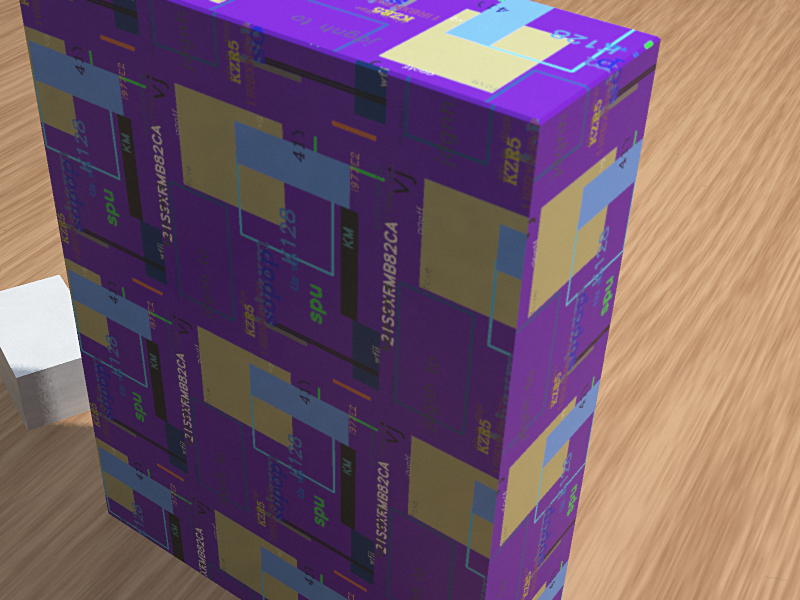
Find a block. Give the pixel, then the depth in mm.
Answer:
(41, 352), 465 mm

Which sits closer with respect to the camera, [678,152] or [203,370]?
[203,370]

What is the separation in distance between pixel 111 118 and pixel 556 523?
0.18 metres

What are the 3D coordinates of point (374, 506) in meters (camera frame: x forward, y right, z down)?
(0.324, -0.007, 0.060)

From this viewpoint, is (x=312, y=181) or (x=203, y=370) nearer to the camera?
(x=312, y=181)

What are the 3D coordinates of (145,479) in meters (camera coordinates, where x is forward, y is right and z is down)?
(0.400, -0.091, 0.064)

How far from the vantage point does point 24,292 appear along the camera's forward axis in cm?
49.9

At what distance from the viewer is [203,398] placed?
1.155 feet

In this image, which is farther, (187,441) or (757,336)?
(757,336)

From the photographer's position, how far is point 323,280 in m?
0.29

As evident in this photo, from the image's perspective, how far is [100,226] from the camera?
0.34 metres

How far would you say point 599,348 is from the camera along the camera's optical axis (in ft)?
1.04

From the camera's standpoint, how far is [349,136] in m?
0.26

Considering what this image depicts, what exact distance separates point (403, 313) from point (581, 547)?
0.19 meters

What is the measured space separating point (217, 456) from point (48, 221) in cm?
28.5

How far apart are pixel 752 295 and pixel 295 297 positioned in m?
0.34

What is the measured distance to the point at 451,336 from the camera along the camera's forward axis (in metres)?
0.27

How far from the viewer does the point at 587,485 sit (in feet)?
1.49
